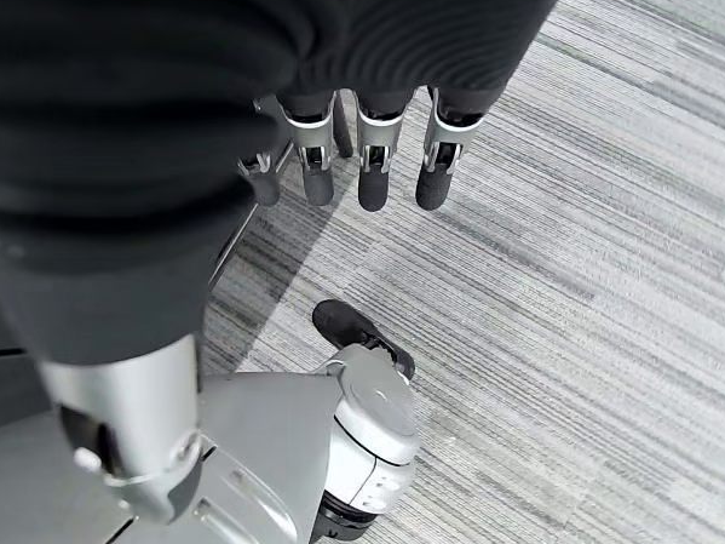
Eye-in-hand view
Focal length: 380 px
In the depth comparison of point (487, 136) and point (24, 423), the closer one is point (24, 423).
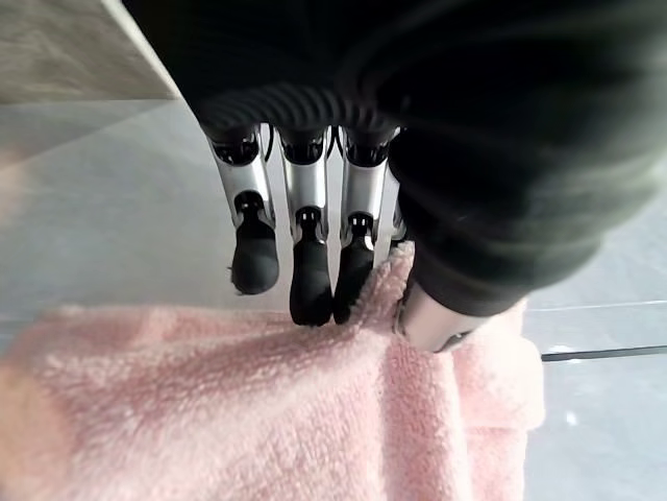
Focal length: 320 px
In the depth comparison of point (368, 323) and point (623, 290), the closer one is point (368, 323).
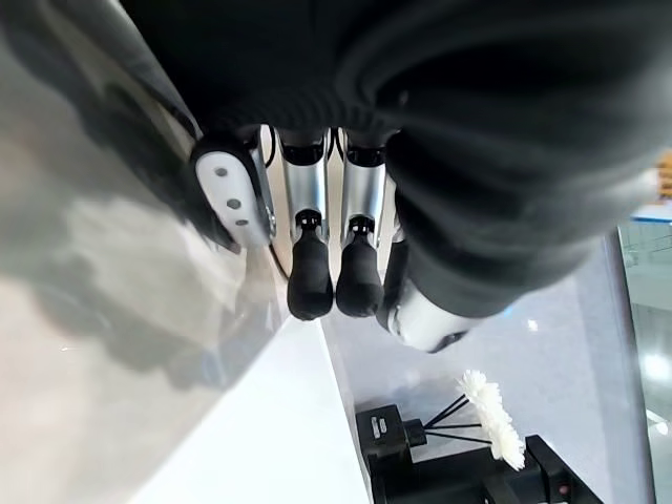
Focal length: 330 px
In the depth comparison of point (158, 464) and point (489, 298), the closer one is point (489, 298).
